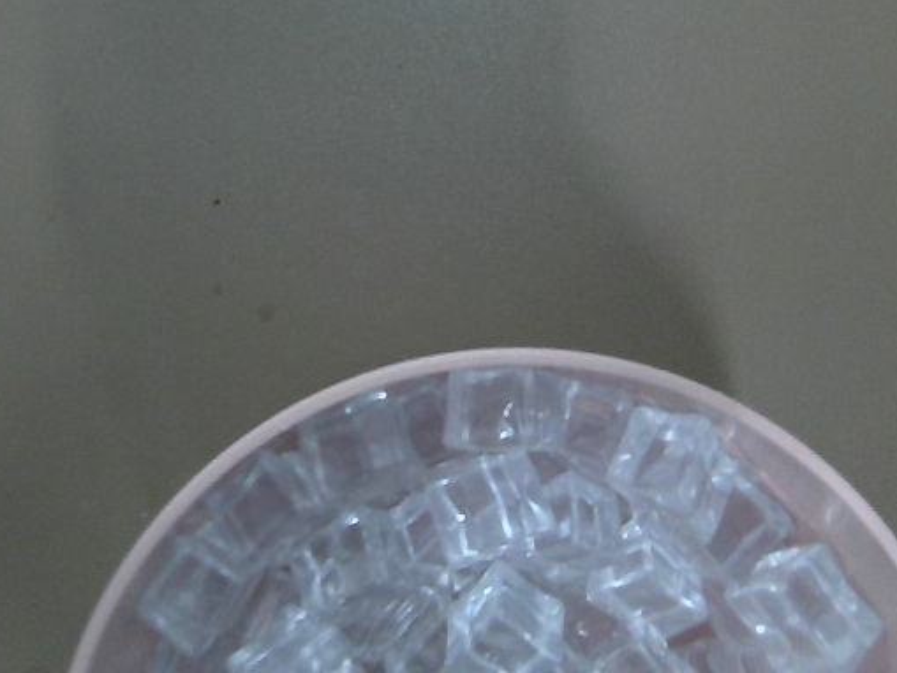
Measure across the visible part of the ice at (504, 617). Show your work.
Real size ≈ 3.0 cm
Endpoints: (450, 617), (563, 617)
Size in the image = 563 - 450 = 113 px
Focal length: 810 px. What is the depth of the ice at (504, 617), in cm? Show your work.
Depth = focal length · real size / size in the image = 810 · 3.0 / 113 = 21.5 cm
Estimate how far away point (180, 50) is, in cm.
26.7
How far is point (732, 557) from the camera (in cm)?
20.4
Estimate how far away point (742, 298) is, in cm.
26.8
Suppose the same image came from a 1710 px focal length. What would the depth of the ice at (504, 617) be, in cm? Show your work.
Depth = focal length · real size / size in the image = 1710 · 3.0 / 113 = 45.4 cm
